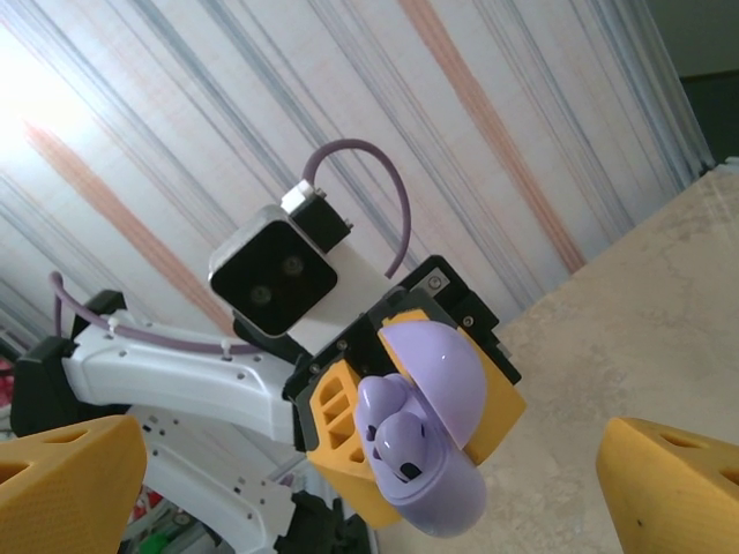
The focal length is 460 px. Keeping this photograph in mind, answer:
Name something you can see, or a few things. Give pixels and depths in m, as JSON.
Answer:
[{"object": "case", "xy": [439, 491], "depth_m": 0.102}]

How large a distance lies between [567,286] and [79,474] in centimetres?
73.3

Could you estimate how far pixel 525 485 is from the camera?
495 millimetres

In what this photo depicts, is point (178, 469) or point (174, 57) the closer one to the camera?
point (178, 469)

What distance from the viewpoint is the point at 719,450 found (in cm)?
7.5

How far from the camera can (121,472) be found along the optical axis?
0.087 m

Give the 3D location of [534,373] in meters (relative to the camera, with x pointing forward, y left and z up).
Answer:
(0.615, -0.227, -0.135)

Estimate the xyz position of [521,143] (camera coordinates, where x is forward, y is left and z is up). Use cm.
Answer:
(72.2, -24.6, 20.8)

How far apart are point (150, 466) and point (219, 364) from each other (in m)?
0.150

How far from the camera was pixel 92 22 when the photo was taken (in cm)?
59.5

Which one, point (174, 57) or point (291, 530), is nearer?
point (291, 530)

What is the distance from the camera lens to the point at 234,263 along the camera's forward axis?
0.177m

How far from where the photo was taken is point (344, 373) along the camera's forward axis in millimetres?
170

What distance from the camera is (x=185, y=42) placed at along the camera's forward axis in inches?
24.28

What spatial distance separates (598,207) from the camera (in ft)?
2.530

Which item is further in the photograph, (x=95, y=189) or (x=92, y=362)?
(x=95, y=189)

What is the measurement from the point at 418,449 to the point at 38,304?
0.785 m

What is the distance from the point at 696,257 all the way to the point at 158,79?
763 millimetres
